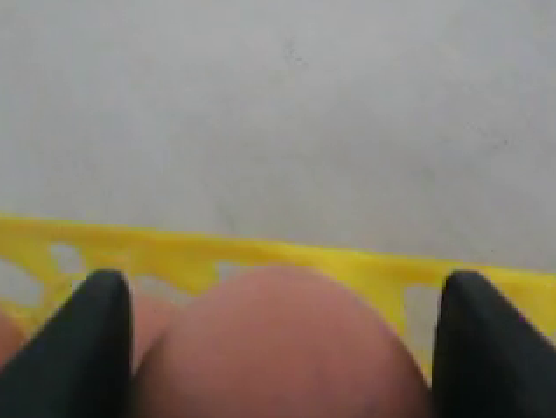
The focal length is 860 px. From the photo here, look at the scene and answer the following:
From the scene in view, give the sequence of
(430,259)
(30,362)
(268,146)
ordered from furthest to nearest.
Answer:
(268,146) → (430,259) → (30,362)

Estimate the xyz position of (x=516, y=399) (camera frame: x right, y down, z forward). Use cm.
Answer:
(2.4, 1.9, 8.8)

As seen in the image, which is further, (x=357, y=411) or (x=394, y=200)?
(x=394, y=200)

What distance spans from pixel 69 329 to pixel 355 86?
0.619 ft

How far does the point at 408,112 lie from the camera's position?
0.867 ft

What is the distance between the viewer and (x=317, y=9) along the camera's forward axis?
0.301 meters

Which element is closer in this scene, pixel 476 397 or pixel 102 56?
pixel 476 397

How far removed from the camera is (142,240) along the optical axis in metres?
0.241

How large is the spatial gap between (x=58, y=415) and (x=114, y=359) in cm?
2.0

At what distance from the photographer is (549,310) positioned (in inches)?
7.69

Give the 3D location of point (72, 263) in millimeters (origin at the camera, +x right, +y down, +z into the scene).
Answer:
(-57, 15, 244)

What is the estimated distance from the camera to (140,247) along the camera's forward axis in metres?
0.239

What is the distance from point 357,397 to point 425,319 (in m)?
0.121

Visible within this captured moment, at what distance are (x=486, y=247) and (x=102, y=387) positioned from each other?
14.9 cm

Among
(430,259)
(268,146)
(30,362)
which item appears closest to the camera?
(30,362)

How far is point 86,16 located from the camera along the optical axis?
0.329 metres

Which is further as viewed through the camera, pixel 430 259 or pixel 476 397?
pixel 430 259

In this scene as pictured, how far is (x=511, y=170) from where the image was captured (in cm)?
24.3

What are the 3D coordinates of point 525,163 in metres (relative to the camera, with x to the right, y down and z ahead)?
(0.070, -0.013, 0.243)

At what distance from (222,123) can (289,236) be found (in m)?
0.052

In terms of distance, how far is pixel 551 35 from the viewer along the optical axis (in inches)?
10.57

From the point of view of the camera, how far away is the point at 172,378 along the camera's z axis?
10.4 centimetres

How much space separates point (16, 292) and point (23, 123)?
0.076 m
